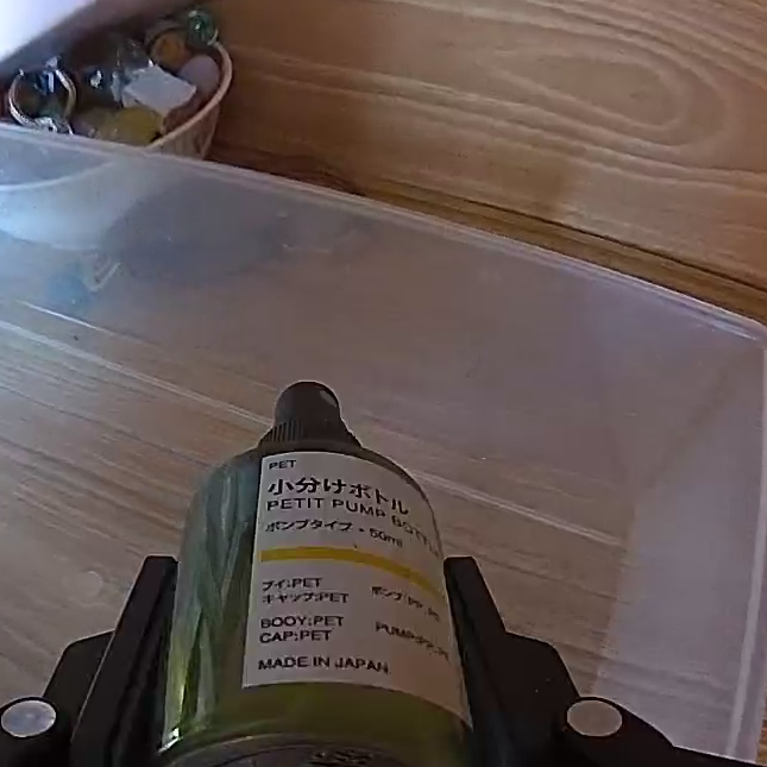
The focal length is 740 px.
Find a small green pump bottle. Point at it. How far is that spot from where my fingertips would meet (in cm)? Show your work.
Where the fingertips would meet: at (311, 605), depth ≈ 12.9 cm
Small green pump bottle: at (312, 743), depth ≈ 7.3 cm
Ahead = object depth − fingertip depth = 7.3 − 12.9 = -5.6 cm
Right of the fingertips ≈ 0.0 cm
Down from the fingertips ≈ 0.0 cm
Total distance = √(ahead² + right² + down²) = √((-5.6)² + 0.0² + 0.0²) = 5.6 cm
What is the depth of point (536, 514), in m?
0.18
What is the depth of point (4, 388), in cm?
21.5
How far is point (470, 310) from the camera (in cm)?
15.5
